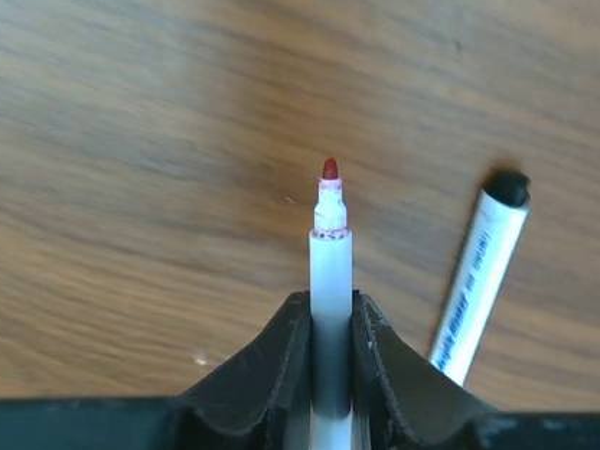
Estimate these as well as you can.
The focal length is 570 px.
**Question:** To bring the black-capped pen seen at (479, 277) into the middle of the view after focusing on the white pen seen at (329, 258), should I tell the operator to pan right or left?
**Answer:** right

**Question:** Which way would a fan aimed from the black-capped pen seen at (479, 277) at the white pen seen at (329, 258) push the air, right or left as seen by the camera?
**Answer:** left

